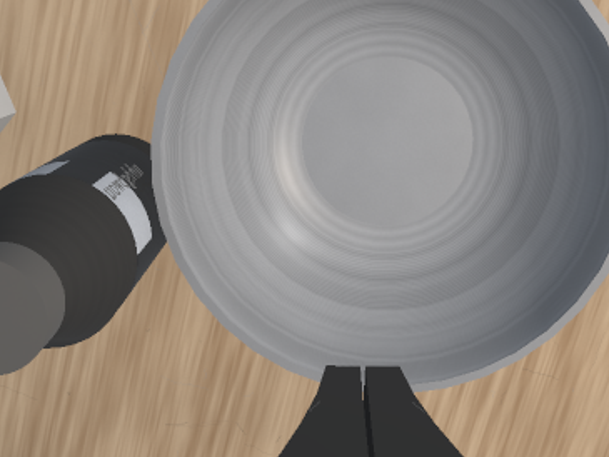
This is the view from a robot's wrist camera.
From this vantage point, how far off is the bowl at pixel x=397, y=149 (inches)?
Maybe 11.9 in.
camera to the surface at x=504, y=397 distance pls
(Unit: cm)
It's roughly 33.1 cm from the lens.
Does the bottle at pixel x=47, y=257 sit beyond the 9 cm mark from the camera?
Yes.
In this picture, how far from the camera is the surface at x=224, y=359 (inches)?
The camera is 13.1 in from the surface at x=224, y=359.
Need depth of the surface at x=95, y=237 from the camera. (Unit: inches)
Approximately 8.8 in.
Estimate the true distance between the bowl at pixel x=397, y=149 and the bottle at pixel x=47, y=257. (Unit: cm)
Somewhere around 14.0 cm.
